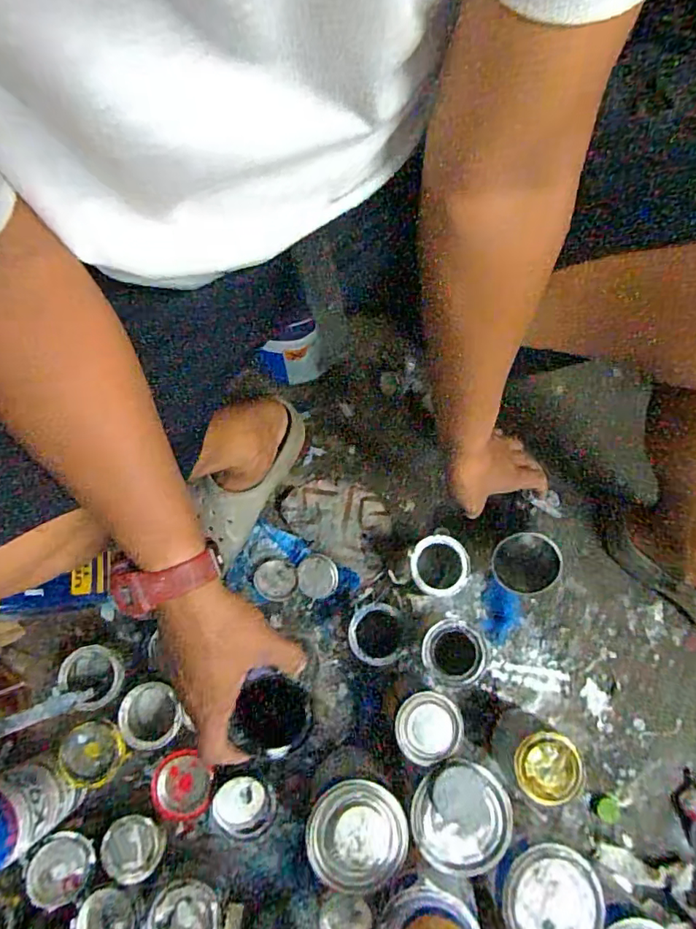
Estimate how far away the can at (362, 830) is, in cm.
58.2
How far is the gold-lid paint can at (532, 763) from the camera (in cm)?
61.7
